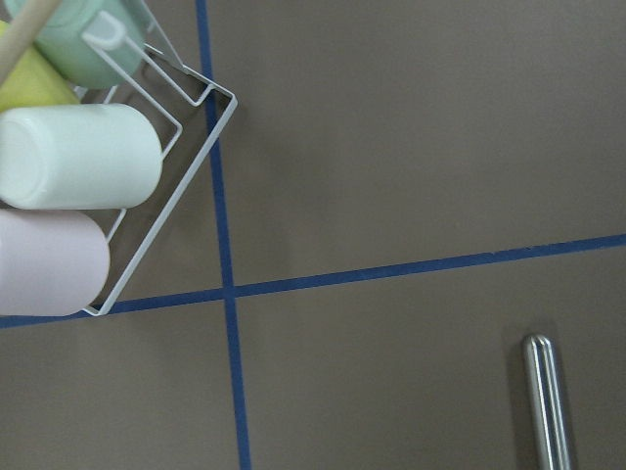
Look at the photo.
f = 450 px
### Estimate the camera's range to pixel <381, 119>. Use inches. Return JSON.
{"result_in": 16.2}

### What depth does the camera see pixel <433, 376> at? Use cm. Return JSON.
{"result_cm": 39.2}

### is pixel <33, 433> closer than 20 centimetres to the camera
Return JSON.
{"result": false}

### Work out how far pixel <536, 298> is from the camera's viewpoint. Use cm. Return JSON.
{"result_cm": 39.5}

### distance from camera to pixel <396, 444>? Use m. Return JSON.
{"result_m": 0.388}

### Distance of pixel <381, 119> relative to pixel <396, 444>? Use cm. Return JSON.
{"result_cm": 28.4}

